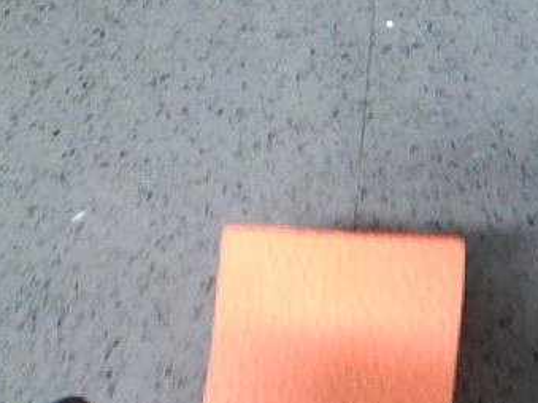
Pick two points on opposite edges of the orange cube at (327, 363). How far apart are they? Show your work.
Real span ≈ 5.8 cm
Endpoints: (211, 355), (453, 372)
Span in pixels = √((453 - 211)² + (372 - 355)²) = 243 px
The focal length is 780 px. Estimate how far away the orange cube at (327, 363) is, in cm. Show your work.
Distance from the camera = focal length × real span / span in pixels = 780 × 5.8 / 243 = 18.6 cm
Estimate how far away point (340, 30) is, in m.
0.275
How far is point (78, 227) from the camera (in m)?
0.266
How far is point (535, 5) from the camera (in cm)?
26.9
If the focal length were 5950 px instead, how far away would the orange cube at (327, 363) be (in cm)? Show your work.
Distance from the camera = focal length × real span / span in pixels = 5950 × 5.8 / 243 = 142.0 cm
